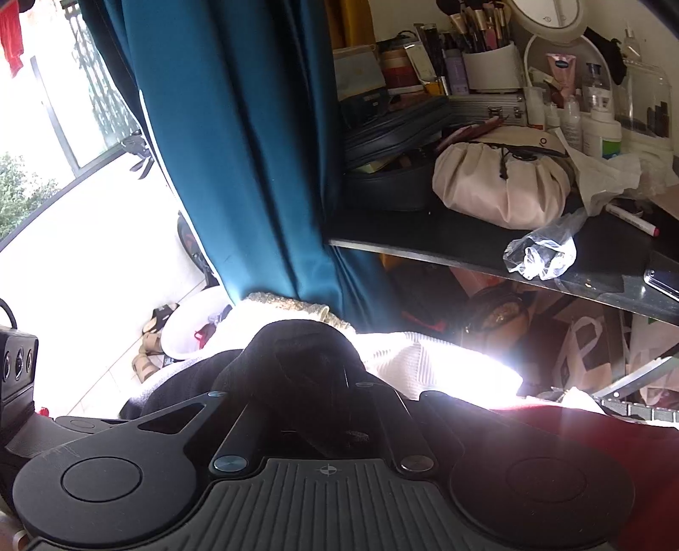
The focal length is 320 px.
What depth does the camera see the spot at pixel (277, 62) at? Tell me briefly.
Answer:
The range from the camera to the spot at pixel (277, 62) is 32.4 cm.
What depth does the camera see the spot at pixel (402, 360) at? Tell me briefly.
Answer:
The range from the camera to the spot at pixel (402, 360) is 48.0 cm.
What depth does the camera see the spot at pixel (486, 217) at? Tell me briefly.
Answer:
The range from the camera to the spot at pixel (486, 217) is 37.5 cm.
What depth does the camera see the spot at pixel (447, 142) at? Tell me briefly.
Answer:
The range from the camera to the spot at pixel (447, 142) is 42.4 cm.
